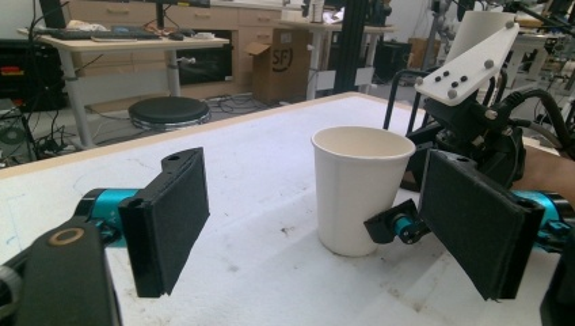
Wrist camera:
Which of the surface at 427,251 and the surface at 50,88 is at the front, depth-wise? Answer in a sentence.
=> Depth-wise, of the surface at 427,251 and the surface at 50,88, the nearer is the surface at 427,251.
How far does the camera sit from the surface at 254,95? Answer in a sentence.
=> The estimated depth of the surface at 254,95 from the camera is 2.92m.
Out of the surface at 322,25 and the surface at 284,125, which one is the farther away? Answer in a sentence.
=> For the surface at 322,25 versus the surface at 284,125, the deeper object is the surface at 322,25.
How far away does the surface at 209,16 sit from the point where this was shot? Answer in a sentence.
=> The surface at 209,16 has a depth from the camera of 2.56m.
